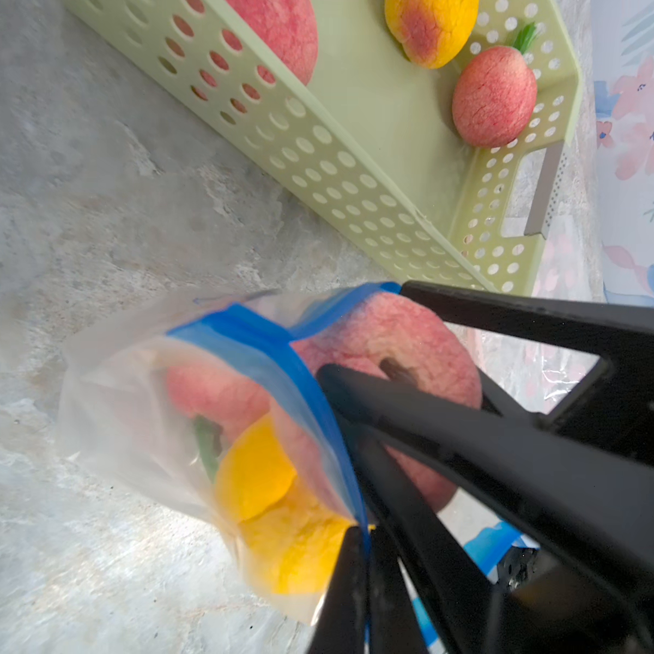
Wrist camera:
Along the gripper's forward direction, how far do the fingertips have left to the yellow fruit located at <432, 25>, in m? 0.247 m.
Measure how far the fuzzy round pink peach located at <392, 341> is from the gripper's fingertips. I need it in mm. 49 mm away.
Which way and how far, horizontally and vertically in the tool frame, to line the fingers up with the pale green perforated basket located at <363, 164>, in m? You'd move 0.003 m to the left and 0.077 m up.
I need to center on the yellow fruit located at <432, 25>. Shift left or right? Right, judging by the image.
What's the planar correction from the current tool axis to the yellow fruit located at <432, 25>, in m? The sideways and vertical offset from the gripper's axis to the yellow fruit located at <432, 25> is 0.043 m to the right and 0.150 m up.
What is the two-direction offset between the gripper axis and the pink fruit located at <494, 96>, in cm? The alignment correction needed for the pink fruit located at <494, 96> in gripper coordinates is 9.7 cm to the right and 11.3 cm up.
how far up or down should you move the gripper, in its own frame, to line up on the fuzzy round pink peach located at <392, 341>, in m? In the gripper's own frame, the vertical correction needed to align with the fuzzy round pink peach located at <392, 341> is 0.041 m up.
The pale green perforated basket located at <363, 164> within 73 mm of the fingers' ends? No
